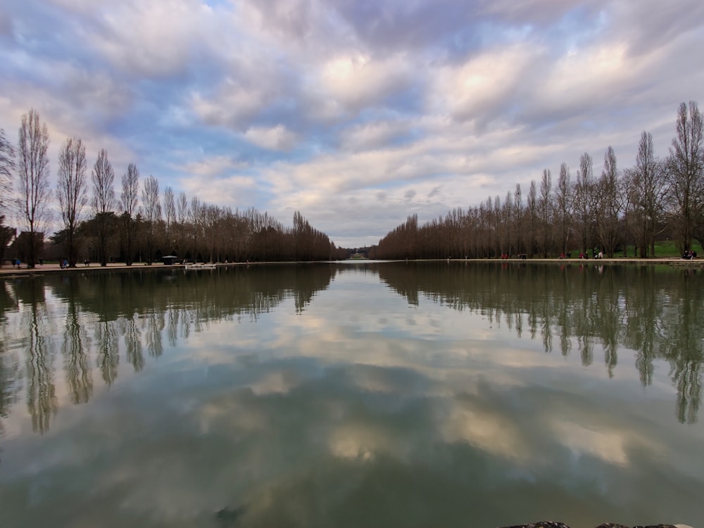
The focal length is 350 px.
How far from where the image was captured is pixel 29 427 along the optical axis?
3.71 m

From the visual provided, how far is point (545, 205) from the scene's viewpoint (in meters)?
55.4

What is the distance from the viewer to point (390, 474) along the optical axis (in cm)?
282

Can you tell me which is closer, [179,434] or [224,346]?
[179,434]

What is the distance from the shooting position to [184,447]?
330cm

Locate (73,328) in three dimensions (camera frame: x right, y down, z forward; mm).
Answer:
(-6661, 1541, 8375)

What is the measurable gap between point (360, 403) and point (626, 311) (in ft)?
29.3

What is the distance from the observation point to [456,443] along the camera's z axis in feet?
10.6

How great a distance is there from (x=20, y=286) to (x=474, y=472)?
26.4m

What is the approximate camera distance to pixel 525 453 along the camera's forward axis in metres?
3.09

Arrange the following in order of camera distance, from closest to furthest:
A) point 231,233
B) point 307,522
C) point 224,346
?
point 307,522
point 224,346
point 231,233

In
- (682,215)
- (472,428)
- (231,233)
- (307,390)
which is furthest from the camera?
(231,233)

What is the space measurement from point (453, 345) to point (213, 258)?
6226cm

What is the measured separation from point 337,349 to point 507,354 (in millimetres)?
2958

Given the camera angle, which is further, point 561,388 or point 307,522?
point 561,388

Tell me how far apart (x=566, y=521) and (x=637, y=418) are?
6.77ft

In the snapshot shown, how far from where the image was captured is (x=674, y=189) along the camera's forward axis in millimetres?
34750

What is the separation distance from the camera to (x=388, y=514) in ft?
7.93

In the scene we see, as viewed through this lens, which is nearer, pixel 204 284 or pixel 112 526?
pixel 112 526

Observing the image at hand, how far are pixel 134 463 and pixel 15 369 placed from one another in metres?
4.19

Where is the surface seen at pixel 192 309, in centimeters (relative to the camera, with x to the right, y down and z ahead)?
(-509, 145, 1117)

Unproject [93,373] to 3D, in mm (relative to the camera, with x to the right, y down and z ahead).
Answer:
(-3933, 1669, 5336)

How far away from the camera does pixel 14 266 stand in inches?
1448
